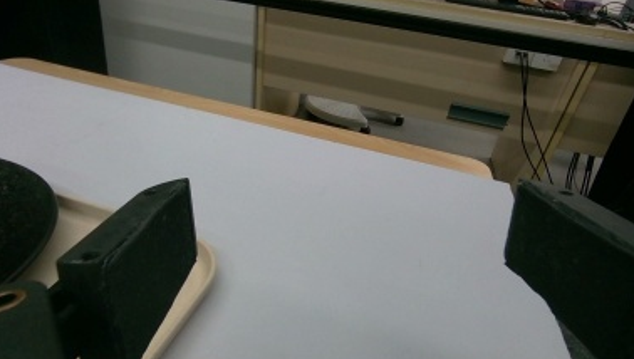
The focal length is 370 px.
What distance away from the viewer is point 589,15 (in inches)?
45.46

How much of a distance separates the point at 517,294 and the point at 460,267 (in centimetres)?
4.0

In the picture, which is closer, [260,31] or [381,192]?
[381,192]

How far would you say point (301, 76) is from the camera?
144.9 cm

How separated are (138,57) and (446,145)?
1554 mm

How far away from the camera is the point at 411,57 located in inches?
50.74

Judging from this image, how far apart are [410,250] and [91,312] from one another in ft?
0.807

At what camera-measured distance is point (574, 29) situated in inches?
42.08

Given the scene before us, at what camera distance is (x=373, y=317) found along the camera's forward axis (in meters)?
0.223

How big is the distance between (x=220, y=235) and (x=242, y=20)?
1.303 m

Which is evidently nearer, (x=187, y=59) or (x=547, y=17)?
(x=547, y=17)

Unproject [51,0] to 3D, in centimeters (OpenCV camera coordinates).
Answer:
(-81.8, -55.0, 110.3)

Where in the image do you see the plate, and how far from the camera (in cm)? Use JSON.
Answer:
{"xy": [0, 215], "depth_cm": 24.2}

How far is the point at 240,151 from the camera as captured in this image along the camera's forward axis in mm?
384

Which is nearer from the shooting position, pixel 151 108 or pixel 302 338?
pixel 302 338

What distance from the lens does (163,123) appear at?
0.420 metres

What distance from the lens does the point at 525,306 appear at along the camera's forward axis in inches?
9.64

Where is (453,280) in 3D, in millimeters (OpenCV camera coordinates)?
(97, 72, 257)
